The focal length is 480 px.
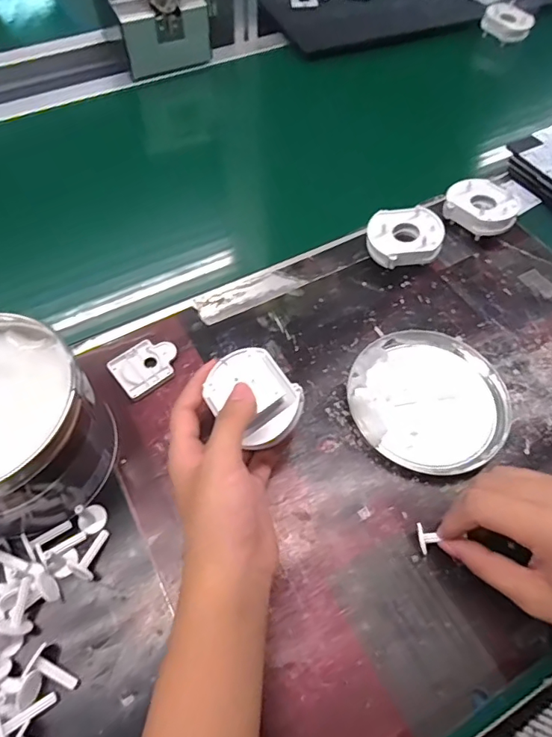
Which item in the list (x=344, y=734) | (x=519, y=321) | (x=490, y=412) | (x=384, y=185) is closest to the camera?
(x=344, y=734)

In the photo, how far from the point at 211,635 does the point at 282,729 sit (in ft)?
0.308

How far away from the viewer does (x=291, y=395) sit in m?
0.337

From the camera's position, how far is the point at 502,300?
1.534ft

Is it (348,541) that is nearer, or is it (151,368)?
(348,541)

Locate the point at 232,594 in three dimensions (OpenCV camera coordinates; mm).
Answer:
(-24, 125, 269)

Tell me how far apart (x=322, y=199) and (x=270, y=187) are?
0.389ft

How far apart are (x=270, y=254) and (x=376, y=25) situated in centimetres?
47.9

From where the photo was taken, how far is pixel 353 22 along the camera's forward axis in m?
0.745

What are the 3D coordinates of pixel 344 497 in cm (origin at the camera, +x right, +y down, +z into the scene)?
(5.2, 9.8, 37.0)

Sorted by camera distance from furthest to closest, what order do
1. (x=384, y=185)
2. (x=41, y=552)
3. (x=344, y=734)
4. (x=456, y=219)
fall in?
1. (x=384, y=185)
2. (x=456, y=219)
3. (x=41, y=552)
4. (x=344, y=734)

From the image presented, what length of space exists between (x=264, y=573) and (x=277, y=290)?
270mm

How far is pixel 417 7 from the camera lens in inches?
30.15

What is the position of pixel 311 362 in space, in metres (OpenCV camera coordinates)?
(0.031, -0.006, 0.426)

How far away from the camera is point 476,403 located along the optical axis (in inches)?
16.11

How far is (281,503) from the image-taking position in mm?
363

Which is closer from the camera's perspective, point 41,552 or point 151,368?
point 41,552

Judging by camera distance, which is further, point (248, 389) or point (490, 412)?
point (490, 412)

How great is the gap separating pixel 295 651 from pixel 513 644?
0.143 m

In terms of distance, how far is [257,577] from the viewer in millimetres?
283

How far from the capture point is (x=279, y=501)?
1.194 feet

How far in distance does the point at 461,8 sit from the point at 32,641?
1001 mm

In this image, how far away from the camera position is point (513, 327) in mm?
448
